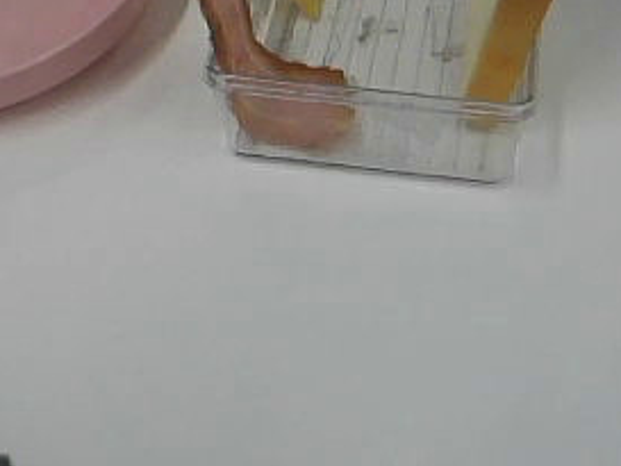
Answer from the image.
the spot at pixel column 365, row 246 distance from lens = 45.6 cm
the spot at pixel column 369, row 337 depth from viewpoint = 42.8 cm
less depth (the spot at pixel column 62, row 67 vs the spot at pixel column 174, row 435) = the spot at pixel column 174, row 435
